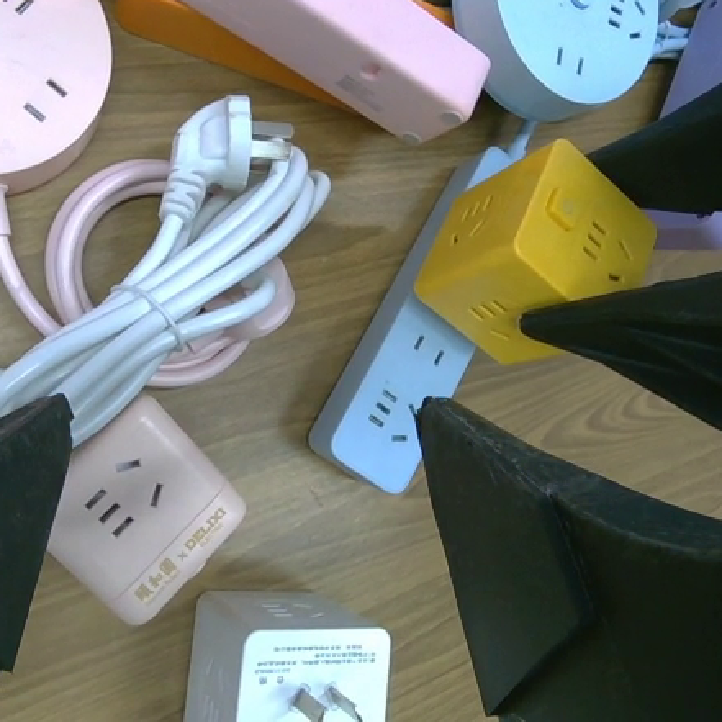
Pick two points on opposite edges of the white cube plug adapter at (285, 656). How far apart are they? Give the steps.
True span ≈ 7.8 cm
Opposite edges: (192, 656), (388, 656)
Span in the image = 388 - 192 = 196 px
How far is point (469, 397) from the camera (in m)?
0.329
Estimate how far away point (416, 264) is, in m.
0.302
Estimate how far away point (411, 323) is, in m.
0.287
